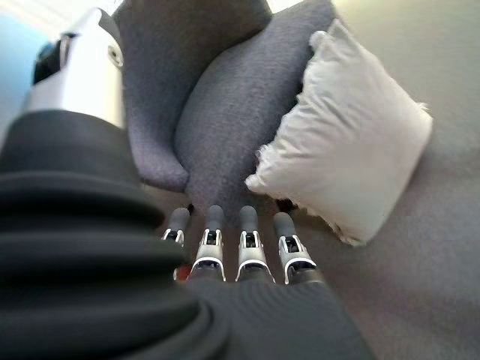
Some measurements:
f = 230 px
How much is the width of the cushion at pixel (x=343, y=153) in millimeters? About 308 millimetres.
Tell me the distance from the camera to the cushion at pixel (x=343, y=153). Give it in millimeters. About 480 millimetres.
